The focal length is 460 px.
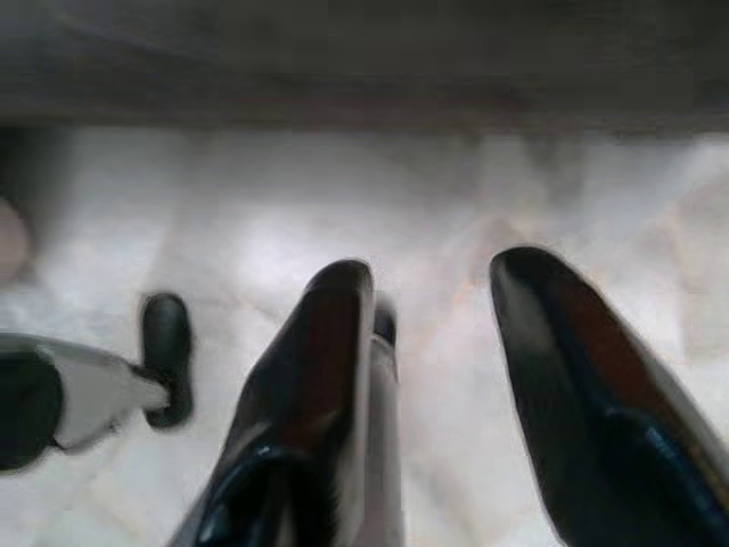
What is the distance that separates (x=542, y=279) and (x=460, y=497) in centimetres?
62.0

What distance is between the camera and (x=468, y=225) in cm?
62.9

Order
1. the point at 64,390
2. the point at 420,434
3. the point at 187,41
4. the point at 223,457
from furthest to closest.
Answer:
the point at 420,434 → the point at 64,390 → the point at 187,41 → the point at 223,457

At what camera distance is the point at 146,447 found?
0.62m

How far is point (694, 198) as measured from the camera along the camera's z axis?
0.63m

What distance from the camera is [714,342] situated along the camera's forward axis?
615mm

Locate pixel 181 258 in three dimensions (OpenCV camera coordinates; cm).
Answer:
(-24.5, -1.4, 62.8)

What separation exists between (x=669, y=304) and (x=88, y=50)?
69.4 centimetres

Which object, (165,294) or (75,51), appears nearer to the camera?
(75,51)

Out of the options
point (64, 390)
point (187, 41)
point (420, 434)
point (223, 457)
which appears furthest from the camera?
point (420, 434)

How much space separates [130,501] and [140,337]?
0.744 feet

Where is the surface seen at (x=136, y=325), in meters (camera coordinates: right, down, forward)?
(-0.305, 0.077, 0.622)

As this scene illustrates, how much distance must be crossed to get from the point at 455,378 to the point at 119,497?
1.587 ft

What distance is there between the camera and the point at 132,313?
2.045ft

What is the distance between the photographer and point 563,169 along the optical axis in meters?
0.64

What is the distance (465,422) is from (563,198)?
33.1 centimetres

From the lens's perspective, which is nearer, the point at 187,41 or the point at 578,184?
the point at 187,41

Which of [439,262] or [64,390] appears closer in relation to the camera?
[64,390]

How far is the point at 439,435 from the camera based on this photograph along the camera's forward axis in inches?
24.10

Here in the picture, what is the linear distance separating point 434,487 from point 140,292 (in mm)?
473

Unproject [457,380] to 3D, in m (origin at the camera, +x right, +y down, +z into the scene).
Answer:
(0.127, 0.149, 0.615)

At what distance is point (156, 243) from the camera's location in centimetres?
63.0

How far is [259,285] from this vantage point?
0.63 meters
